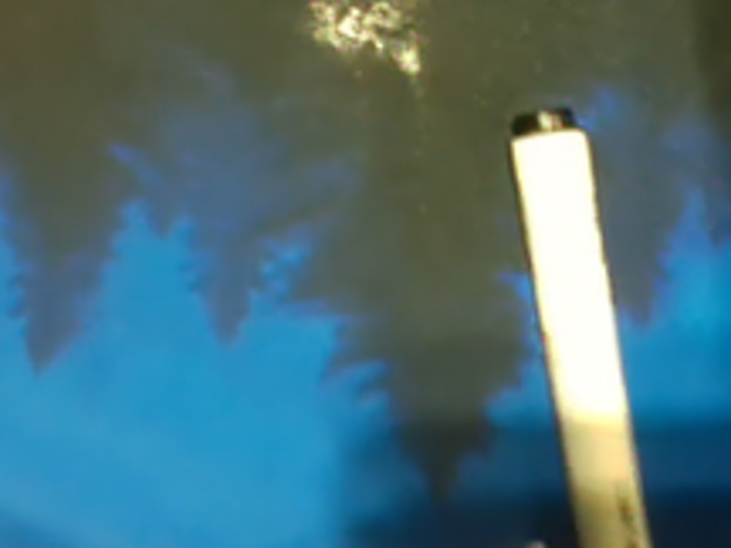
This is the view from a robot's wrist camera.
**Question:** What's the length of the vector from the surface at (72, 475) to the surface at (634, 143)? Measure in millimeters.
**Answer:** About 141 mm.

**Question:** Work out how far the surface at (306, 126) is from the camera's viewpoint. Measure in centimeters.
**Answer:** About 33.4 cm.

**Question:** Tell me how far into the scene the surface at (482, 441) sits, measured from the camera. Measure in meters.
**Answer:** About 0.335 m.

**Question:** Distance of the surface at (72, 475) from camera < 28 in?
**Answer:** Yep.

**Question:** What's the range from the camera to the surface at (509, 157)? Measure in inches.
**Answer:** About 13.1 in.

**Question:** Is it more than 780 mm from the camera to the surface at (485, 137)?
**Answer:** Nope.

